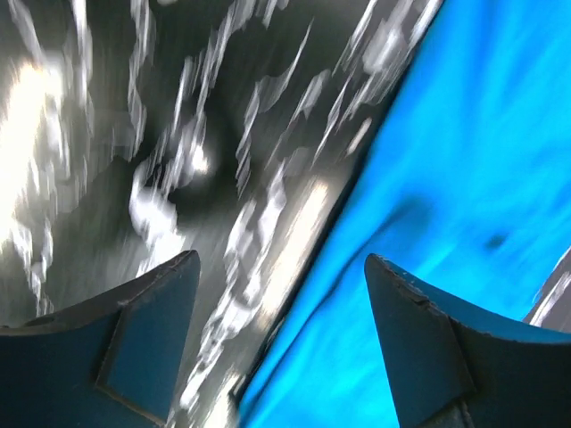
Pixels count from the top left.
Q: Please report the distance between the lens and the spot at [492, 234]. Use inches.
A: About 9.3 in
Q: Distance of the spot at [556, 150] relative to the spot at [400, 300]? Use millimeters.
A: About 217 mm
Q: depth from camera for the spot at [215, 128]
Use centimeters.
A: About 16.6 cm
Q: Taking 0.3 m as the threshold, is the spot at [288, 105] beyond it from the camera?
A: No
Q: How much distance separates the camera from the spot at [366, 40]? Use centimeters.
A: About 18.1 cm
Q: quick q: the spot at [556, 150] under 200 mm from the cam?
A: No
